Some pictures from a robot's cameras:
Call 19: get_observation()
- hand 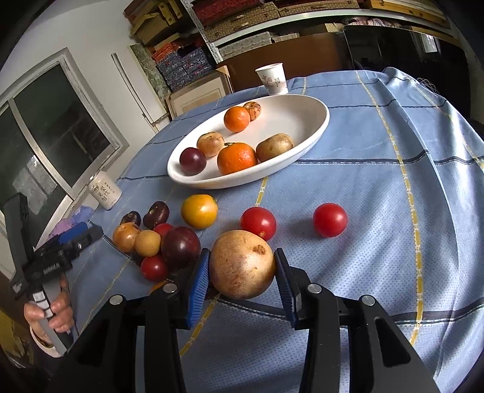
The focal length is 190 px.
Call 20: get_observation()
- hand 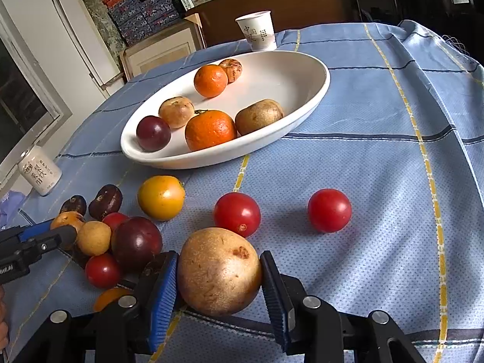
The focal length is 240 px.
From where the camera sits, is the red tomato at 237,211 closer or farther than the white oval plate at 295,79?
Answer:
Closer.
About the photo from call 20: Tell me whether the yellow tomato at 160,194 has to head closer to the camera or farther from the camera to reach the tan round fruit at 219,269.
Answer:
Closer.
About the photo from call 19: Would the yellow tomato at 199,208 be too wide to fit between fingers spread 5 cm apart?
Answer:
No.
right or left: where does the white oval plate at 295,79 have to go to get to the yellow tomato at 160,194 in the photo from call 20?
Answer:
Left.
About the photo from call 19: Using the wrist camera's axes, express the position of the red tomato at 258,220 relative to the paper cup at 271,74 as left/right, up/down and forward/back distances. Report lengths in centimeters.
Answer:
5.8 cm to the left, then 33.5 cm down, then 22.3 cm back.
